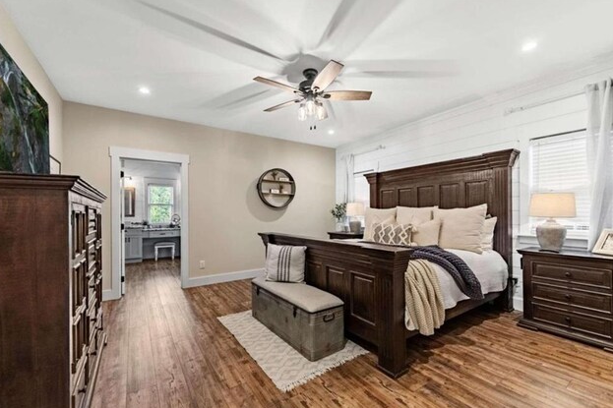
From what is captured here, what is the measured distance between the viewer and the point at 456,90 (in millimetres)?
3491

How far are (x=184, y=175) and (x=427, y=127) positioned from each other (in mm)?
4107

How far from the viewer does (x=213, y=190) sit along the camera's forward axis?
4.88 m

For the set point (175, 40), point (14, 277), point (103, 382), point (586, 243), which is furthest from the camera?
point (586, 243)

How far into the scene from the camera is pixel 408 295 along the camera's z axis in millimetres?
2215

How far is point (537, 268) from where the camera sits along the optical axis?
286cm

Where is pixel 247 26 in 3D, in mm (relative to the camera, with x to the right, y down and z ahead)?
(-481, -1454, 2229)

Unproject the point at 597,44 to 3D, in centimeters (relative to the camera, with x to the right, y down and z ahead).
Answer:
(275, -150, 256)

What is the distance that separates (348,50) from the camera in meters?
2.57

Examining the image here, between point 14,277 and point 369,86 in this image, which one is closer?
point 14,277

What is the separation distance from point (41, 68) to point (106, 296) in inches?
116

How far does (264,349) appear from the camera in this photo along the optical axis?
248 cm

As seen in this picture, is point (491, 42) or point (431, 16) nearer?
point (431, 16)

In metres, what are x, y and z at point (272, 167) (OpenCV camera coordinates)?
(-0.70, -0.74, 5.56)

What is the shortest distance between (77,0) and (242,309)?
10.9 feet

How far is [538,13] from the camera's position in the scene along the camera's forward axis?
2.13m

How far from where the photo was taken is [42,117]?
8.86 feet

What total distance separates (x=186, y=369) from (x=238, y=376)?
1.48ft

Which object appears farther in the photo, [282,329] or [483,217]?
[483,217]

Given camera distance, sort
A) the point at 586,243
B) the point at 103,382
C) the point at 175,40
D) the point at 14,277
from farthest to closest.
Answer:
1. the point at 586,243
2. the point at 175,40
3. the point at 103,382
4. the point at 14,277

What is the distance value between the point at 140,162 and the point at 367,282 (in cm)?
719

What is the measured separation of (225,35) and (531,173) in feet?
12.3

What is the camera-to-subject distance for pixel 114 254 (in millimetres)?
4005
